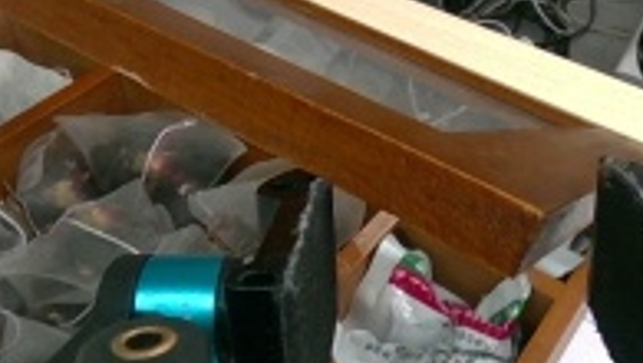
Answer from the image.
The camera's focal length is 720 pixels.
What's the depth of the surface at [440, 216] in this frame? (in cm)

Approx. 10.9 cm

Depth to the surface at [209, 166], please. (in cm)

Approx. 25.4 cm

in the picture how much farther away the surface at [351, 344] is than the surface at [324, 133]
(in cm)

Approx. 7.9 cm

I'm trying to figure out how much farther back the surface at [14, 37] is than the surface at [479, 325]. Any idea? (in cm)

Approx. 11.6 cm

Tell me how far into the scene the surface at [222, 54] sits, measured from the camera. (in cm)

Approx. 13.6 cm

